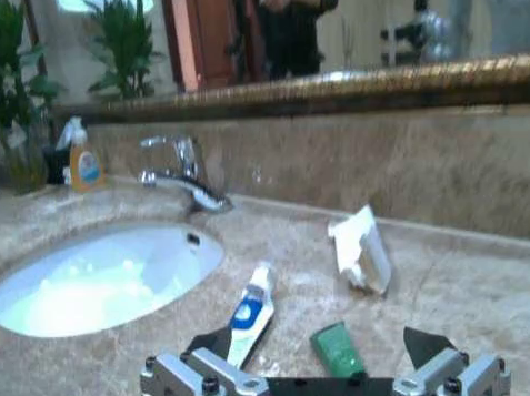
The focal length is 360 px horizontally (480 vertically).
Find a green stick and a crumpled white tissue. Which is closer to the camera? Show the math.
Green stick: pixel (338, 348), depth ≈ 32.0 cm
Crumpled white tissue: pixel (362, 250), depth ≈ 39.1 cm
Depths: 32.0 < 39.1
Answer: green stick
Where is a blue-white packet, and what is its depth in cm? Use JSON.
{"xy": [247, 318], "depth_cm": 38.6}
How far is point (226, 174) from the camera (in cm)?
81.4
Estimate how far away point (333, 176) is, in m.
0.63
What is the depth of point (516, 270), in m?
0.42
